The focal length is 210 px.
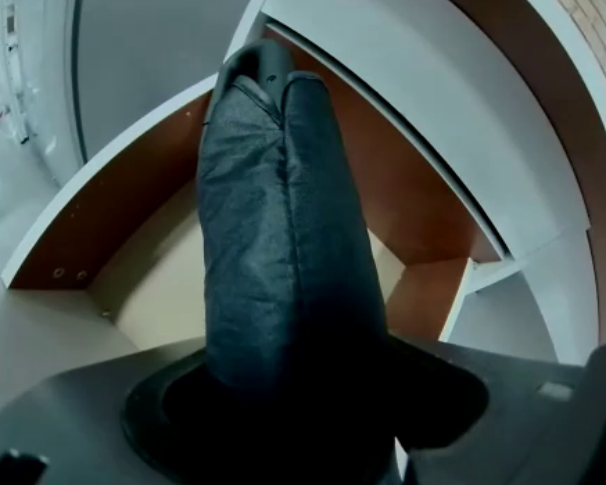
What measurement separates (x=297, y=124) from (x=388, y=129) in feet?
0.281

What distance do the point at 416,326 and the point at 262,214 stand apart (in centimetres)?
18.7

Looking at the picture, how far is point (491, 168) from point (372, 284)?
12.4 centimetres

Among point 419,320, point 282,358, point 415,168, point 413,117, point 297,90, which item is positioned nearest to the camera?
point 282,358

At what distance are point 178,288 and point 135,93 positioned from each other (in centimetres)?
48.4

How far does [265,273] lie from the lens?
3.12 inches

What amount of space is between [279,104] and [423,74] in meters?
0.093

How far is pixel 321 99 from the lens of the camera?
0.098 meters

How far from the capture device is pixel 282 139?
0.091 m

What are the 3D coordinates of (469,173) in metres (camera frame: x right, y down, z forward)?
(0.119, -0.048, 0.121)

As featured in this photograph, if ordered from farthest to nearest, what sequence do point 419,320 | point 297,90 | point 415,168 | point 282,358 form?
point 419,320 > point 415,168 > point 297,90 > point 282,358

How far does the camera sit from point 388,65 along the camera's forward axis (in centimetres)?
10.1

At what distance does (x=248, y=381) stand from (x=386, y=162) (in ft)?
0.587

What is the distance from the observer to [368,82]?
11.4 cm

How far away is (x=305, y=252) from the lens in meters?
0.081

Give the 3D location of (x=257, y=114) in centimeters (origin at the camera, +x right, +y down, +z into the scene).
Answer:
(-2.4, -6.4, 9.4)

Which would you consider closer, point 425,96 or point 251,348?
point 251,348

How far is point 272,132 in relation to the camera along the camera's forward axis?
9.2cm

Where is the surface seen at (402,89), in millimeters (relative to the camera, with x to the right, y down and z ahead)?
(65, -99, 108)

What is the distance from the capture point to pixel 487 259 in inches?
6.42

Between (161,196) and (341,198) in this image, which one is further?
(161,196)

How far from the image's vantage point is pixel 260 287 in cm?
7.9

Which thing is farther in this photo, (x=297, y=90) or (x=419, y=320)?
(x=419, y=320)
